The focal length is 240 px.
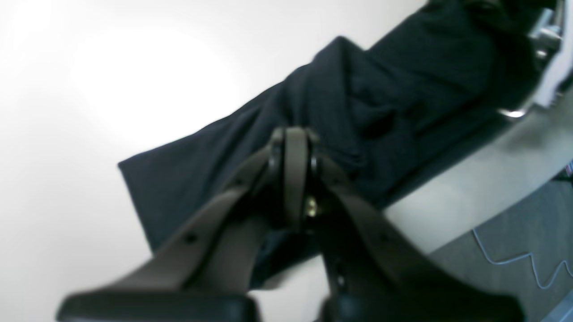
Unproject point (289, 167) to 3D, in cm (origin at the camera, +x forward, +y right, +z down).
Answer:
(9.9, -0.1, 0.2)

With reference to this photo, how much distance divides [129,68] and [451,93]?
0.27 m

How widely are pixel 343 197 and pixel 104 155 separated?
21.1cm

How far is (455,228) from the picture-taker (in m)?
0.21

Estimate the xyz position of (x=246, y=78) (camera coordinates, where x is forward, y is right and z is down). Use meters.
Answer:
(0.203, -0.037, -0.072)

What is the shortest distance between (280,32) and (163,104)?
0.378ft

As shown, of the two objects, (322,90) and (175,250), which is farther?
(322,90)

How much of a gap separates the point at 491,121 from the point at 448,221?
0.306 ft

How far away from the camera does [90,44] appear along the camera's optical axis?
198 mm

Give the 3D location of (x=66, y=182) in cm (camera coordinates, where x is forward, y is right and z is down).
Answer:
(19.8, -18.6, 1.5)

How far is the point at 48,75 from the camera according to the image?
0.20 meters

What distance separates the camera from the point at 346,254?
73 millimetres

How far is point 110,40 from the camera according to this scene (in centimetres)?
19.9

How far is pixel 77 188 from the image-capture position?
0.20m

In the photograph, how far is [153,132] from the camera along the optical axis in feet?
0.66

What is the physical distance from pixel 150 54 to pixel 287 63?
113mm

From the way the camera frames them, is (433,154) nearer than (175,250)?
No

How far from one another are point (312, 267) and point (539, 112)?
0.801 ft

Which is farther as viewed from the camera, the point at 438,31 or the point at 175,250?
the point at 438,31

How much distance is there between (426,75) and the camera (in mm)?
201

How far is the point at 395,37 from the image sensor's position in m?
0.20
